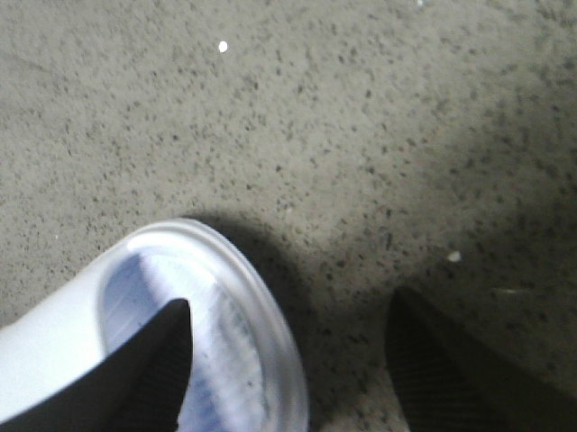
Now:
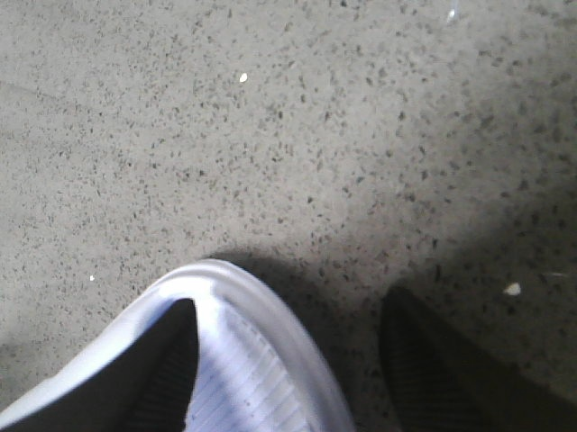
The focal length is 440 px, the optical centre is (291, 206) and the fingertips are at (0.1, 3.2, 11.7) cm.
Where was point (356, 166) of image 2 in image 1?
[324, 139]
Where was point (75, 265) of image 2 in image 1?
[40, 224]
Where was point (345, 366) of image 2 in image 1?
[300, 325]
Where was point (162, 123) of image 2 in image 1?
[139, 87]
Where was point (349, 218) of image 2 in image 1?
[313, 187]
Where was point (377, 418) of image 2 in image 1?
[325, 372]
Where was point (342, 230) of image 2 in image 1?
[306, 199]
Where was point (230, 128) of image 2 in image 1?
[206, 95]
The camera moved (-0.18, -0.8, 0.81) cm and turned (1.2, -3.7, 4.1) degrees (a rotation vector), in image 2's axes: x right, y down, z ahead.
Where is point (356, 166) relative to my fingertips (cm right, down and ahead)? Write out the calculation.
Same point in image 1: (324, 139)
Lens distortion: small
With the camera's turn undone = (324, 139) rotated by (-1.2, 3.7, -4.1) degrees = (348, 145)
Disparity in y = 145 − 166 = -21 px
Pixels from centre = 145 − 206 = -61 px
Depth = (focal length × move down − pixels from centre × move ahead) / disparity = (440 × (-0.8) − (-61) × 0.81) / (-21) = (-352 − (-49.41)) / (-21) = -302.59 / (-21) = 14.4 cm
Right of the camera = (x − centre x) × depth / focal length = (356 − 291) × 14.4 / 440 = 2.1 cm
Down from the camera = (y − centre y) × depth / focal length = (166 − 206) × 14.4 / 440 = -1.3 cm
Offset = (right, down, depth) − fingertips = (2.1, -1.3, 14.4) − (0.1, 3.2, 11.7) = (2.0, -4.5, 2.7) cm
Between the fingers? no
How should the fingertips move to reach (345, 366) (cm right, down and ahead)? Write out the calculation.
Same point in image 1: (300, 325)
Lens distortion: small
With the camera's turn undone = (300, 325) rotated by (-1.2, 3.7, -4.1) degrees = (338, 333)
Disparity in y = 333 − 366 = -33 px
Pixels from centre = 333 − 206 = 127 px
Depth = (focal length × move down − pixels from centre × move ahead) / disparity = (440 × (-0.8) − 127 × 0.81) / (-33) = (-352 − 102.87) / (-33) = -454.87 / (-33) = 13.8 cm
Right of the camera = (x − centre x) × depth / focal length = (345 − 291) × 13.8 / 440 = 1.7 cm
Down from the camera = (y − centre y) × depth / focal length = (366 − 206) × 13.8 / 440 = 5.0 cm
Offset = (right, down, depth) − fingertips = (1.7, 5.0, 13.8) − (0.1, 3.2, 11.7) = (1.6, 1.8, 2.1) cm
Between the fingers? no
